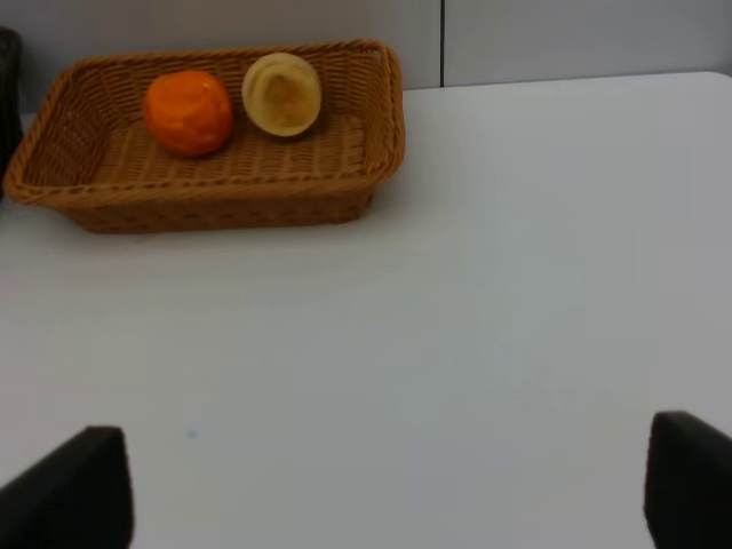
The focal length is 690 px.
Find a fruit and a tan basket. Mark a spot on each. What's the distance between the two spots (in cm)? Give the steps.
Fruit: at (281, 94), depth ≈ 56.2 cm
Tan basket: at (206, 212), depth ≈ 51.1 cm
Offset in the image plane ≈ 11.2 cm
Depth offset = 56.2 − 51.1 = 5.1 cm
Distance = √(offset in the image plane² + depth offset²) = √(11.2² + 5.1²) = 12.3 cm
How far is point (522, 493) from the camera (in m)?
0.373
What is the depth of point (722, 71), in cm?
65.9
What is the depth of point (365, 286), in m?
0.491
